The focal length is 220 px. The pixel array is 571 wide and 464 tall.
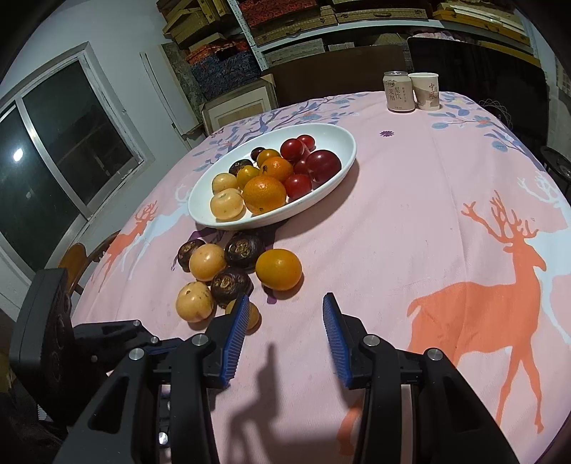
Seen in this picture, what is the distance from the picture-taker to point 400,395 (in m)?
0.049

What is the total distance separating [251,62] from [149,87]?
748 millimetres

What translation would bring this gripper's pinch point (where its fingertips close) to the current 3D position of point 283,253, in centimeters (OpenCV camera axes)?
(-0.4, -2.8, 5.2)

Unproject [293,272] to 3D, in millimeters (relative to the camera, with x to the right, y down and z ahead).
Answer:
(5, 23, 177)

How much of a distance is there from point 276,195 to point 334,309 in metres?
0.154

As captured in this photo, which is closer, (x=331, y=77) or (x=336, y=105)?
(x=336, y=105)

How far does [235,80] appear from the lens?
1.265 metres

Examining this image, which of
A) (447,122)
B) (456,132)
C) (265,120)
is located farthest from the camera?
(265,120)

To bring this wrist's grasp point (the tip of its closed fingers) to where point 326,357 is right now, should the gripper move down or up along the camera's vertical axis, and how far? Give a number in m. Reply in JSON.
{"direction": "down", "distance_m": 0.045}

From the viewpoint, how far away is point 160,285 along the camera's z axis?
25.5 cm

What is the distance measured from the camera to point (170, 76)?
1117mm

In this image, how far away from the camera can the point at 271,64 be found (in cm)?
108.8

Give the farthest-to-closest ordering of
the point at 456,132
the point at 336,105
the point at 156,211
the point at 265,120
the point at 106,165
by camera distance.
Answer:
the point at 106,165, the point at 265,120, the point at 336,105, the point at 156,211, the point at 456,132

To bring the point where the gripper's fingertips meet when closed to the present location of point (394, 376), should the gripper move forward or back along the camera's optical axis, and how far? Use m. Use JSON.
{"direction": "back", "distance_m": 0.072}

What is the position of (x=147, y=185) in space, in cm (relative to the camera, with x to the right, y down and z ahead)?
(-94.3, -38.9, 122.8)

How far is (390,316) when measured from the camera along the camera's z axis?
142 millimetres

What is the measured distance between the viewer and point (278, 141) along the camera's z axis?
37.6 centimetres

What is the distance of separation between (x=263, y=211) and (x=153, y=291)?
18.5cm

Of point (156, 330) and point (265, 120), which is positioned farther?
point (265, 120)

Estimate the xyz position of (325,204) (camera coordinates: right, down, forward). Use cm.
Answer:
(4.3, -4.4, 24.7)

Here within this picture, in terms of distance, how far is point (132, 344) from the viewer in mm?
138

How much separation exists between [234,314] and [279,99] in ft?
4.852

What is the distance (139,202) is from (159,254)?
121.9 cm

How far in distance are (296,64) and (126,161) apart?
1.281 meters

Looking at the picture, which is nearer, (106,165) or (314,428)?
(314,428)

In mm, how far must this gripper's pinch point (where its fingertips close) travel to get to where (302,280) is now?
65

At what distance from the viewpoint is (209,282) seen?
0.228m
